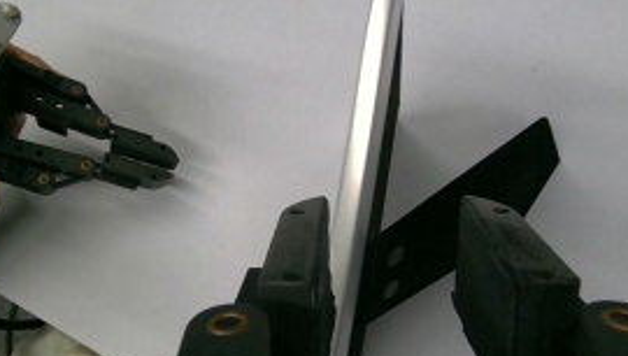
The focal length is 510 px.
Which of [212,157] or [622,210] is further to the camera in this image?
[212,157]

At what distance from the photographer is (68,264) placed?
0.362 m

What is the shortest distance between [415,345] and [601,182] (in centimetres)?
12.8

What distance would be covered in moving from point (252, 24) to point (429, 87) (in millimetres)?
136

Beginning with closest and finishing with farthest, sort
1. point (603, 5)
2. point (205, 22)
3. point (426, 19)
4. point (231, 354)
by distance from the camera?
point (231, 354) → point (603, 5) → point (426, 19) → point (205, 22)

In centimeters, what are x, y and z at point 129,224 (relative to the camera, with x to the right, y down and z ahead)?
(-12.5, 3.2, 35.2)

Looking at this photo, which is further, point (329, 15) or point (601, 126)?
point (329, 15)

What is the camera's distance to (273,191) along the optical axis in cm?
31.7

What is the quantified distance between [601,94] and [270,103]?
195 mm

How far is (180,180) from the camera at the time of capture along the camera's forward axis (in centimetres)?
34.6

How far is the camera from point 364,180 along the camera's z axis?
118 millimetres

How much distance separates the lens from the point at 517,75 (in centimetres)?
27.9

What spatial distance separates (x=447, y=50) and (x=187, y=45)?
0.187 metres

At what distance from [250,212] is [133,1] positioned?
20.6 centimetres

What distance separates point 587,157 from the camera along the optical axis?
255 millimetres

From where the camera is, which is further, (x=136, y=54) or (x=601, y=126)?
(x=136, y=54)

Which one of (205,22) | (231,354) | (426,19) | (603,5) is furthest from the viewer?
(205,22)

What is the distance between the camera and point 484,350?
8.0 cm

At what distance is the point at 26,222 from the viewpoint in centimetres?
38.6

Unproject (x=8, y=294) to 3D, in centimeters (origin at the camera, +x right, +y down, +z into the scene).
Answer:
(-21.9, 8.4, 37.5)

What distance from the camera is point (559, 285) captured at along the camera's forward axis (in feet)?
0.219

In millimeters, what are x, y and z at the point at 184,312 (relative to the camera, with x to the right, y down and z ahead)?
(-80, 85, 319)

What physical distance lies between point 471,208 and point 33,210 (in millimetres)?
376
